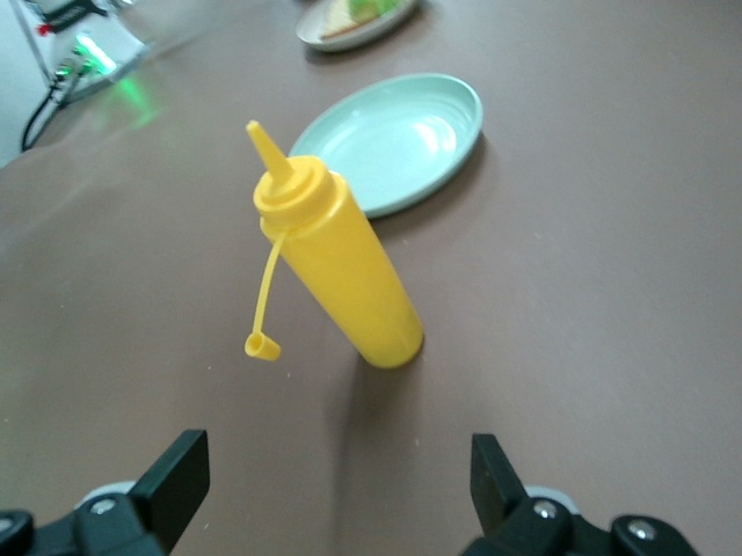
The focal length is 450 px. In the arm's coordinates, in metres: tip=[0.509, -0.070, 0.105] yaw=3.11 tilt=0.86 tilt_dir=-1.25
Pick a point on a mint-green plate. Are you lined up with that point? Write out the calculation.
Mint-green plate: at (402, 133)
Spot straight below the gripper: (427, 505)
Offset right in the picture ≈ 0.006 m (as if seen from straight overhead; perspective puts the point's pixel left of the landing spot)
Offset up in the picture ≈ 0.341 m
Picture right, in the arm's axes = (cos(yaw), sin(yaw)) = (cos(3.11), sin(3.11)) = (-1.000, 0.032)
Picture up, in the arm's axes = (-sin(yaw), cos(yaw)) = (-0.032, -1.000)
Move = offset right × picture right + offset up × picture up = 0.006 × (-1.000, 0.032) + 0.341 × (-0.032, -1.000) = (-0.017, -0.341) m
New position = tip + move = (0.509, -0.070) + (-0.017, -0.341) = (0.492, -0.411) m
Distance to move = √((-0.017)² + (-0.341)²) = 0.341 m
Lined up (within 0.02 m)? 0.341 ≥ 0.02, so no
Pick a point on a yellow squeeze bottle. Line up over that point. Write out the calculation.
Yellow squeeze bottle: at (313, 220)
Spot straight below the gripper: (427, 505)
Offset right in the picture ≈ -0.005 m
Offset up in the picture ≈ 0.091 m
Picture right, in the arm's axes = (cos(yaw), sin(yaw)) = (cos(3.11), sin(3.11)) = (-1.000, 0.032)
Picture up, in the arm's axes = (-sin(yaw), cos(yaw)) = (-0.032, -1.000)
Move = offset right × picture right + offset up × picture up = -0.005 × (-1.000, 0.032) + 0.091 × (-0.032, -1.000) = (0.002, -0.091) m
New position = tip + move = (0.509, -0.070) + (0.002, -0.091) = (0.511, -0.161) m
Distance to move = √(0.002² + (-0.091)²) = 0.091 m
Lined up before moving (within 0.02 m)? 0.091 ≥ 0.02, so no
